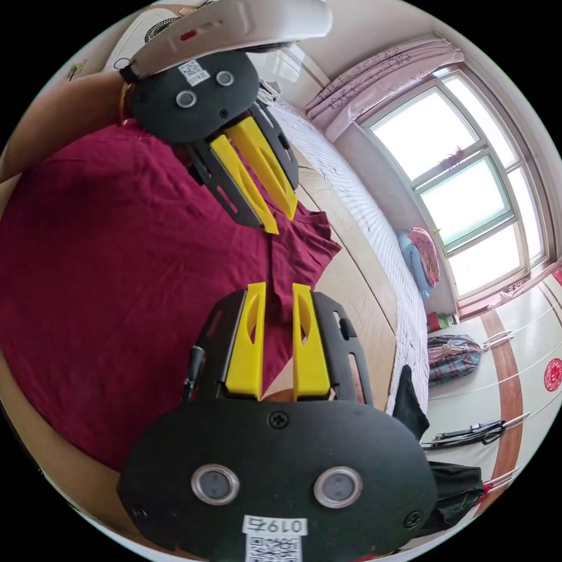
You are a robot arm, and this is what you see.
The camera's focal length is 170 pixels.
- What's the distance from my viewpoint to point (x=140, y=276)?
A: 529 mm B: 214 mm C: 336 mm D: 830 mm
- B
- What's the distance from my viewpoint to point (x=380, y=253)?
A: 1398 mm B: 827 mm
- A
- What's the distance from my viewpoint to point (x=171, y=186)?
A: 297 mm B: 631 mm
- A
